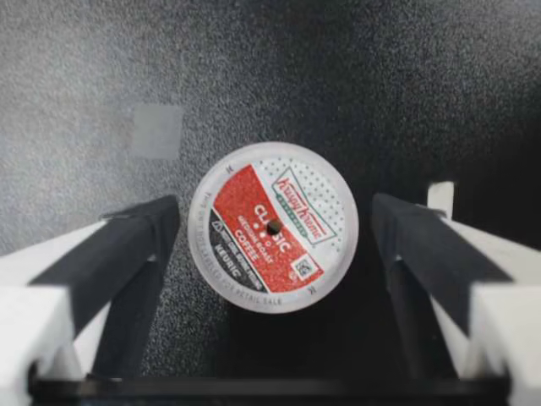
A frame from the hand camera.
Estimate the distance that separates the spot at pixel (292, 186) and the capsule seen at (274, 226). 13 millimetres
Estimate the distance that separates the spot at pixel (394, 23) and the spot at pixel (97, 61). 113 millimetres
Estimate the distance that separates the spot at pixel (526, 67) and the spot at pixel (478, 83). 19 millimetres
